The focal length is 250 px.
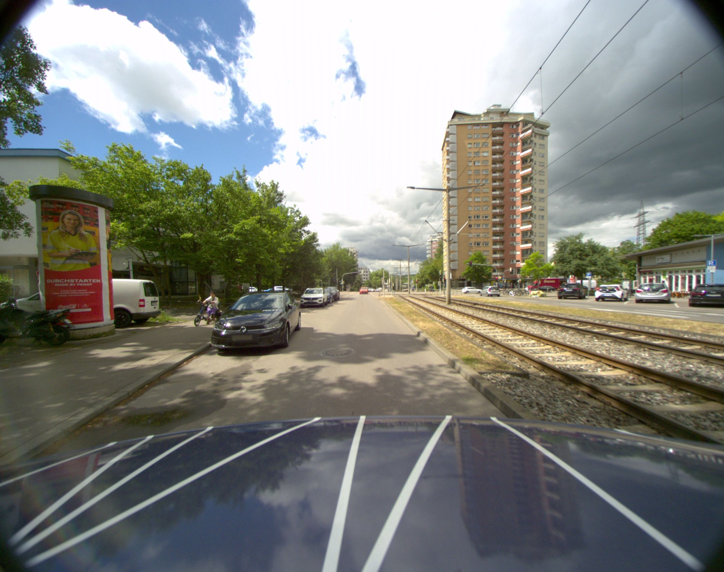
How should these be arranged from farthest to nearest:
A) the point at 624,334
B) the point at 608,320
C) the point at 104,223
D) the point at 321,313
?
the point at 321,313 > the point at 608,320 > the point at 624,334 > the point at 104,223

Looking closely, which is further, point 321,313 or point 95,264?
point 321,313

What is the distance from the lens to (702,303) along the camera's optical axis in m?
17.4

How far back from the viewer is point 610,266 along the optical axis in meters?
34.4

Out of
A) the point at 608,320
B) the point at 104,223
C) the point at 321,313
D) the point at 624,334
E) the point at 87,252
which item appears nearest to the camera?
the point at 87,252

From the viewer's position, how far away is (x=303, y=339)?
26.6 feet

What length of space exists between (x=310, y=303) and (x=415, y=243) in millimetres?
35923

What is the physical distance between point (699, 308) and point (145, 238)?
35579 mm

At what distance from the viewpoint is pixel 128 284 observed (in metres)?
9.65

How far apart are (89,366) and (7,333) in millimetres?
3098

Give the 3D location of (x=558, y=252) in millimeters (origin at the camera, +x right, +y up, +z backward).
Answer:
(29613, 5480, -38602)

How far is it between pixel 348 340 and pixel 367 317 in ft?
16.7

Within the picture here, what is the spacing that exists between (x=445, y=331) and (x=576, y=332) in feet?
15.0

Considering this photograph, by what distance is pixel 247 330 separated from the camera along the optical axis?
5706mm

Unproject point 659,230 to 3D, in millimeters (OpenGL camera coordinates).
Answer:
(52635, 10355, -45161)

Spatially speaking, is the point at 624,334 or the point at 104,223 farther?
the point at 624,334

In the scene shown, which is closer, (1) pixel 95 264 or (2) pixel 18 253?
(1) pixel 95 264

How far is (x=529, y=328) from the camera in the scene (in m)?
9.40

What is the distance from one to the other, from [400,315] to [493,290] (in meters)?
29.6

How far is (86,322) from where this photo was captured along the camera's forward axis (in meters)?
7.12

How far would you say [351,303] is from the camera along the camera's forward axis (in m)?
24.7

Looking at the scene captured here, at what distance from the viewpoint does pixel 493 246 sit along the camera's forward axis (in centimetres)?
7826

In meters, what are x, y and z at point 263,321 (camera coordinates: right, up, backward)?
(-2.40, -0.78, -6.10)
